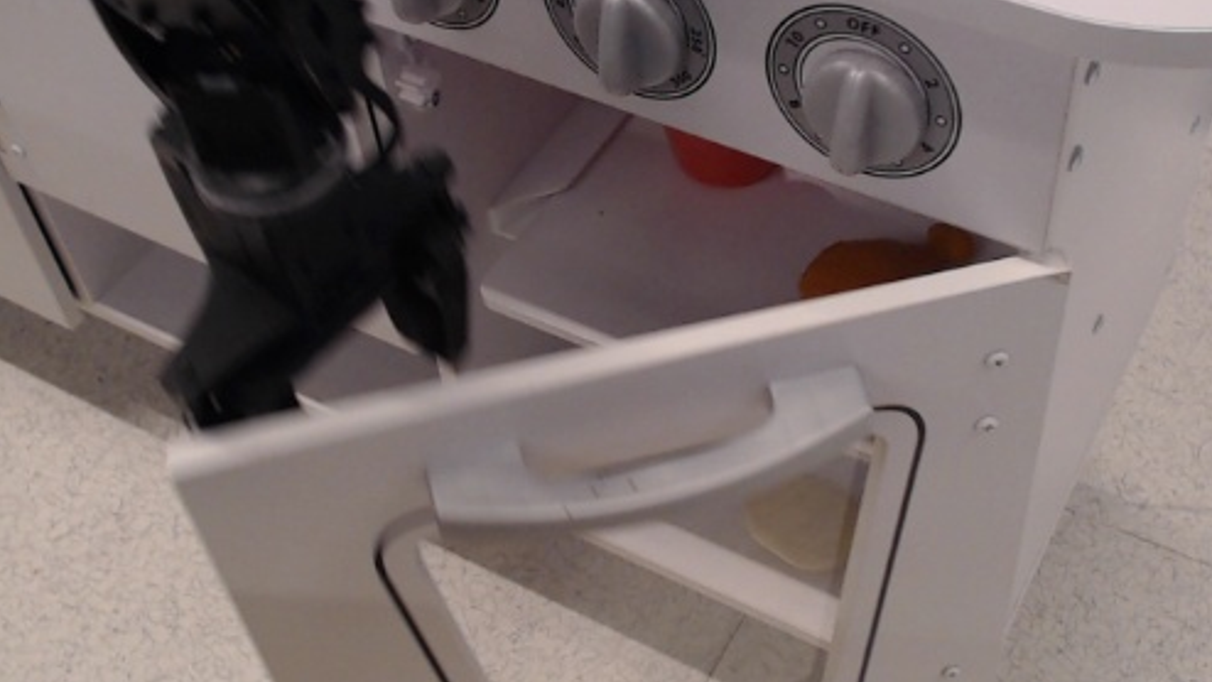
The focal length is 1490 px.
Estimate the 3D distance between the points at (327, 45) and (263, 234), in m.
0.056
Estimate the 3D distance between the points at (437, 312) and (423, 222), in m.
0.032
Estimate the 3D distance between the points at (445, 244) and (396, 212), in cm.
1.9
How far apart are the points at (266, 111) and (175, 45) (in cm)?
3.4
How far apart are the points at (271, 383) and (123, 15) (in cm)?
11.5
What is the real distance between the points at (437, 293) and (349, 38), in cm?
9.7
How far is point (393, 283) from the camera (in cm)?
44.0
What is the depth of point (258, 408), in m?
0.402
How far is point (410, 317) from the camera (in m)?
0.470
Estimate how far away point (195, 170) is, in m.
0.376
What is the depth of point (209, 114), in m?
0.357
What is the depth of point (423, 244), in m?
0.437
